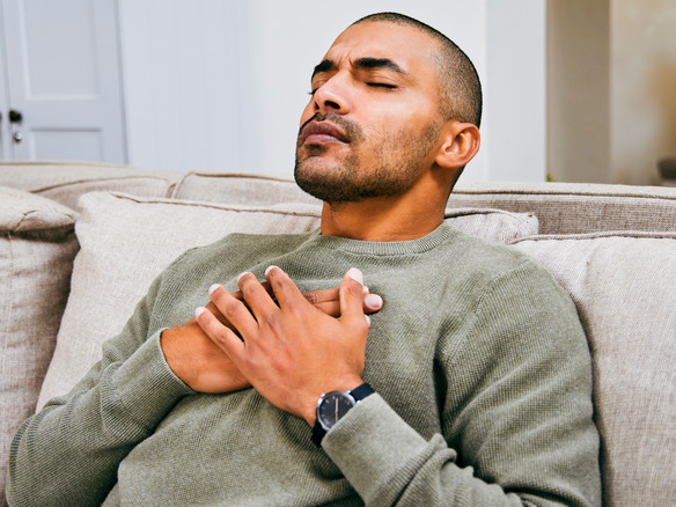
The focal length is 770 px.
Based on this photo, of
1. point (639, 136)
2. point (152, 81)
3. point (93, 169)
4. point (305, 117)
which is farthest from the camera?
point (639, 136)

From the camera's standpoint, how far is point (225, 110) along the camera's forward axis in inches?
112

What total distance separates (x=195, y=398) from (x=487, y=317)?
1.18ft

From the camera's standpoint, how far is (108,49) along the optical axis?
9.08 feet

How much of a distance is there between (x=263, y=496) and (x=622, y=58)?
15.1 feet

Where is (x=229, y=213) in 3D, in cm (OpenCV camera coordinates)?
(-18, -7, 127)

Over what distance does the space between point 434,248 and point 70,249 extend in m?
0.74

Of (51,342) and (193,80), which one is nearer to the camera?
(51,342)

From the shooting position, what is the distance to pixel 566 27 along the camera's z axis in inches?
202

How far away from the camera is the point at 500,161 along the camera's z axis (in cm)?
240

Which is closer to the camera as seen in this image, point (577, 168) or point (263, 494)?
point (263, 494)

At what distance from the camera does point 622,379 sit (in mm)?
820

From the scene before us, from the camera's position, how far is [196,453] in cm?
88

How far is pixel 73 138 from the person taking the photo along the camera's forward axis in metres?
2.95

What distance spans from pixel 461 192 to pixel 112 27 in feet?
6.34

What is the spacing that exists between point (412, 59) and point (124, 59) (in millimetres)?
1925

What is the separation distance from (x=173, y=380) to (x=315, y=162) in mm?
329

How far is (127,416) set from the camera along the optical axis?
919 mm

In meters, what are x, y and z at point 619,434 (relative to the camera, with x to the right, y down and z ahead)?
(0.29, 0.19, 0.80)

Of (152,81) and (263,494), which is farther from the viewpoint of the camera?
(152,81)

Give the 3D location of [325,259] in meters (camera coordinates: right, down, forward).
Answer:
(-0.02, 0.01, 1.01)

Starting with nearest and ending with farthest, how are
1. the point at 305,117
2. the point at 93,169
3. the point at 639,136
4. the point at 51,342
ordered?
the point at 305,117
the point at 51,342
the point at 93,169
the point at 639,136

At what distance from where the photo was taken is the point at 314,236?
107 centimetres
